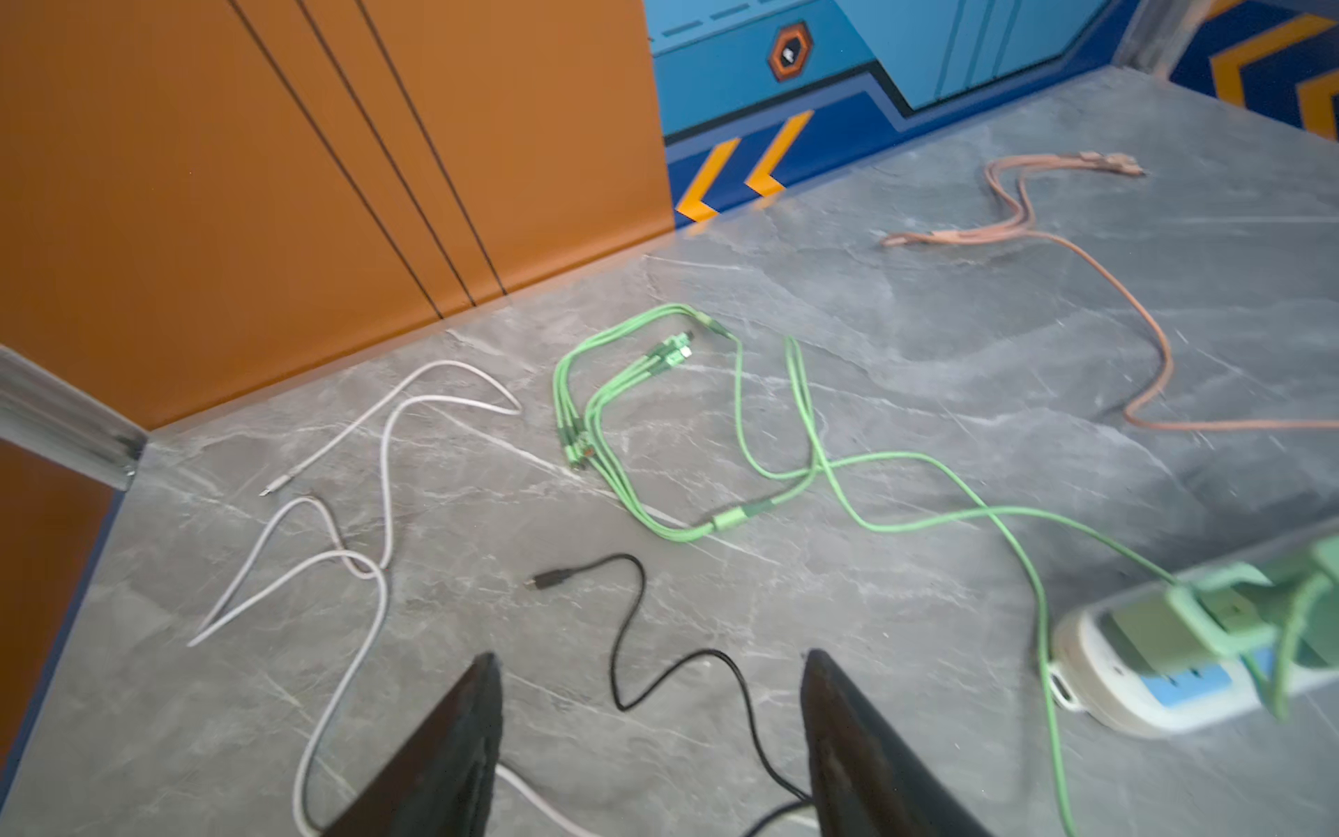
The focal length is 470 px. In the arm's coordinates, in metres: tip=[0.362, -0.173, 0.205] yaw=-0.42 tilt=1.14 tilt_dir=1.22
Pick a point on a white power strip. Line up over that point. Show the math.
White power strip: at (1151, 707)
Going straight down, the gripper lands at: (708, 753)
Error right in the picture ≈ 0.196 m
Error up in the picture ≈ 0.012 m
Picture right, in the arm's axes = (cos(yaw), sin(yaw)) = (cos(-0.42), sin(-0.42)) = (0.913, -0.408)
Picture up, in the arm's axes = (-sin(yaw), cos(yaw)) = (0.408, 0.913)
Move = error right * picture right + error up * picture up = 0.196 * (0.913, -0.408) + 0.012 * (0.408, 0.913) = (0.184, -0.069) m
Goal = tip + move = (0.362, -0.173) + (0.184, -0.069) = (0.546, -0.242) m
Length of the move = sqrt(0.184^2 + (-0.069)^2) = 0.197 m
Already lined up (within 0.02 m)? 0.197 >= 0.02, so no
